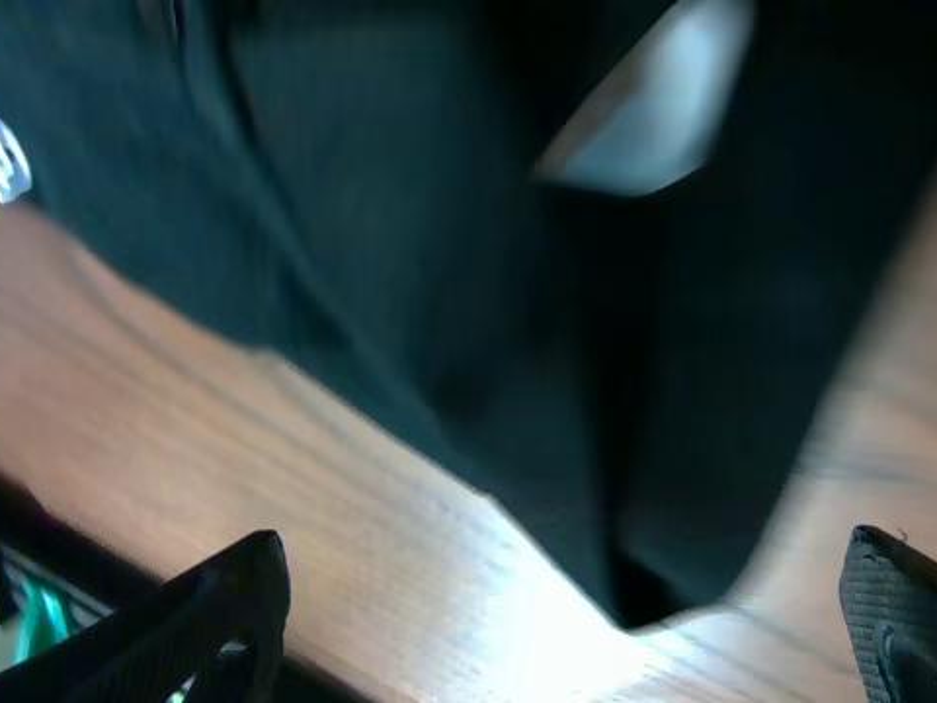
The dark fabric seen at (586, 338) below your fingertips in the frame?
no
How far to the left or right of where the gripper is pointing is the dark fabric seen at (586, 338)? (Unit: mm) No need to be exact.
right 6 millimetres
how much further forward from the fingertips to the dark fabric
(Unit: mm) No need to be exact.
71 millimetres
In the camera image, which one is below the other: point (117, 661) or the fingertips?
point (117, 661)
